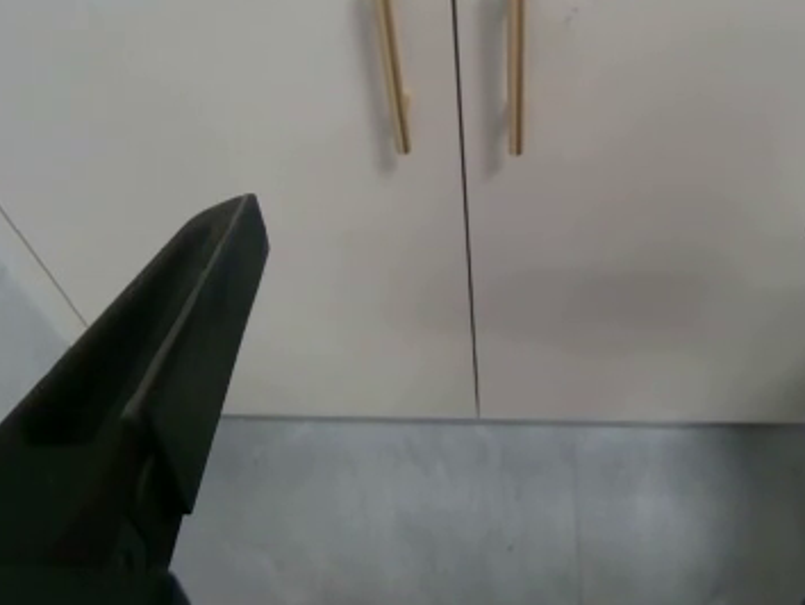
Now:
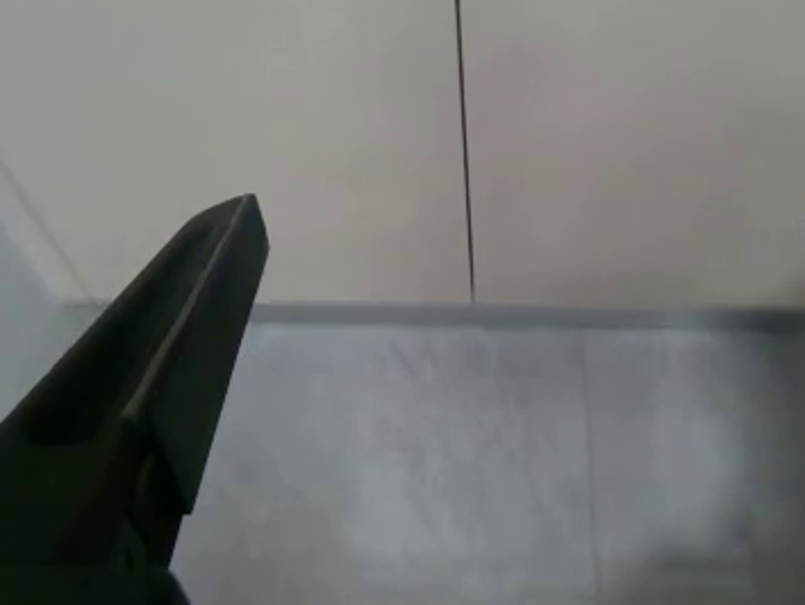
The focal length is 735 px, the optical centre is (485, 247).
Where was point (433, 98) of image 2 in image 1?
[448, 288]
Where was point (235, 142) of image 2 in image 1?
[283, 313]
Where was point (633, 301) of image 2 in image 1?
[614, 418]
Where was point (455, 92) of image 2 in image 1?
[466, 283]
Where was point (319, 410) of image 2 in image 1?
[343, 502]
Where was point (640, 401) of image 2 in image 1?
[620, 496]
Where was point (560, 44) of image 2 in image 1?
[552, 255]
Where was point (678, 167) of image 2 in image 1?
[650, 332]
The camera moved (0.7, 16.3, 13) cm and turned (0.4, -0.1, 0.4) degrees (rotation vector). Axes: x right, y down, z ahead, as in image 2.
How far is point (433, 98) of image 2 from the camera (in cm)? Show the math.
Match in image 1: (448, 288)
Lens distortion: small
Without the rotation = (448, 288) rotated by (-0.4, 0.1, -0.4) degrees = (450, 293)
Parallax in y = 293 − 98 = 195 px
Pixels from centre = 293 − 247 = 46 px
Depth = (focal length × move down − pixels from centre × move ahead) / parallax = (735 × 16.3 − 46 × 13) / 195 = (11980.5 − 598) / 195 = 11382.5 / 195 = 58.4 cm
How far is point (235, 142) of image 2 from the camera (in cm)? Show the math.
Match in image 1: (283, 313)
Lens distortion: small
Without the rotation = (283, 313) rotated by (-0.4, 0.1, -0.4) degrees = (285, 320)
Parallax in y = 320 − 142 = 178 px
Pixels from centre = 320 − 247 = 73 px
Depth = (focal length × move down − pixels from centre × move ahead) / parallax = (735 × 16.3 − 73 × 13) / 178 = (11980.5 − 949) / 178 = 11031.5 / 178 = 62.0 cm
